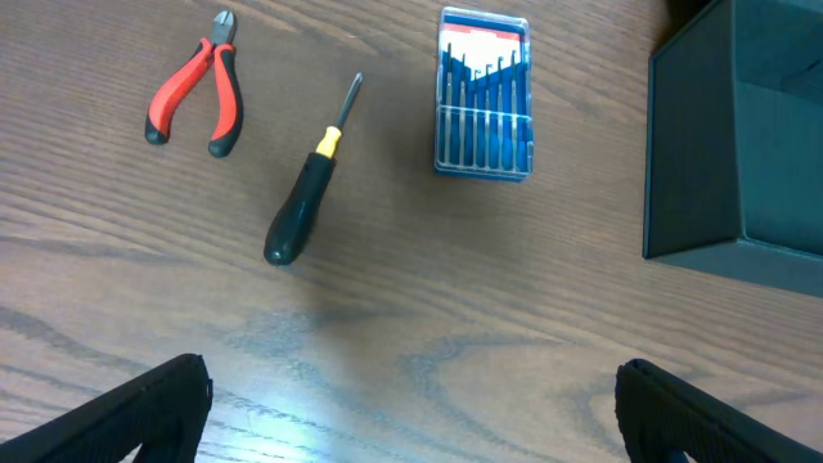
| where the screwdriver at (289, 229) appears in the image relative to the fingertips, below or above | above |
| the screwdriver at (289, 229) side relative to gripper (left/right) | left |
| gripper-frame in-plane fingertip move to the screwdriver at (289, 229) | left: 3.1 inches, down: 1.6 inches |
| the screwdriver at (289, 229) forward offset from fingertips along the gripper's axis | 6.4 inches |
